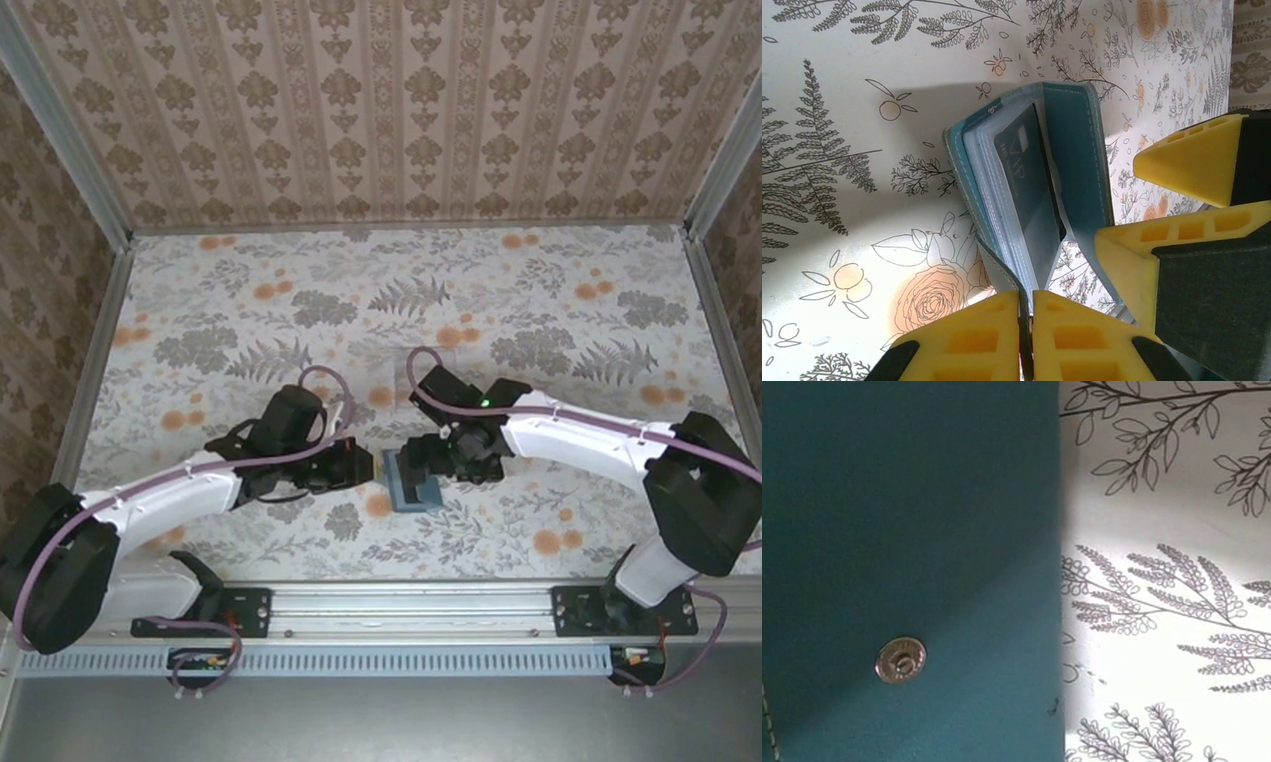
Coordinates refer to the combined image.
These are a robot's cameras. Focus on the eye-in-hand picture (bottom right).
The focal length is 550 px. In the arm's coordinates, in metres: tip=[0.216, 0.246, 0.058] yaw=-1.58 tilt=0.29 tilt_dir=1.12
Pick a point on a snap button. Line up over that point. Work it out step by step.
Snap button: pixel (901, 659)
Spot straight below the gripper: (1065, 654)
Offset right in the image ≈ -0.023 m
Offset up in the image ≈ 0.013 m
Image right, in the arm's axes = (cos(yaw), sin(yaw)) = (cos(-1.58), sin(-1.58)) = (-0.009, -1.000)
Image up, in the arm's axes = (-sin(yaw), cos(yaw)) = (1.000, -0.009)
Move = offset right × image right + offset up × image up = -0.023 × (-0.009, -1.000) + 0.013 × (1.000, -0.009) = (0.013, 0.023) m
Goal = tip + move = (0.216, 0.246) + (0.013, 0.023) = (0.229, 0.269) m
Length of the move = √(0.013² + 0.023²) = 0.026 m
Lined up to begin with (within 0.02 m)? 0.026 ≥ 0.02, so no
